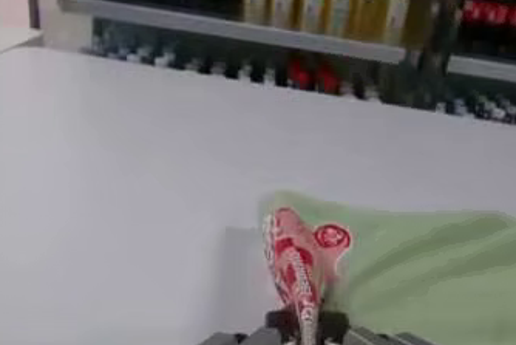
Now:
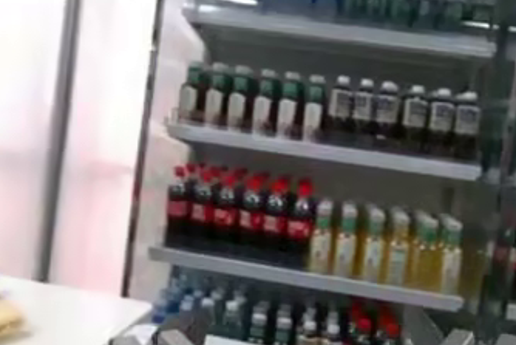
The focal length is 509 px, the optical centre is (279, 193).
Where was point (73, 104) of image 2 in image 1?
out of view
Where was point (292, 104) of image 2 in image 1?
out of view
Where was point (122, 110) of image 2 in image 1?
out of view
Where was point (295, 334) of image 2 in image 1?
hidden
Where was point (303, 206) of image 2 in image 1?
out of view
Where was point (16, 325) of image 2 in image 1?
out of view
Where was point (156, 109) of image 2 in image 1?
out of view
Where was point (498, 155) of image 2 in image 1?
out of view
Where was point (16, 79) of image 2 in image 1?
out of view
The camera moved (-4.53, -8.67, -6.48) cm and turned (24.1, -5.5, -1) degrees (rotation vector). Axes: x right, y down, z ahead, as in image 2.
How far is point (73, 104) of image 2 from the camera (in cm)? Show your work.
Same point in image 1: out of view, so can't triangulate
Estimated depth ≈ 207.2 cm
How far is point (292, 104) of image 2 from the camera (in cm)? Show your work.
Same point in image 1: out of view, so can't triangulate
Estimated depth ≈ 142.1 cm
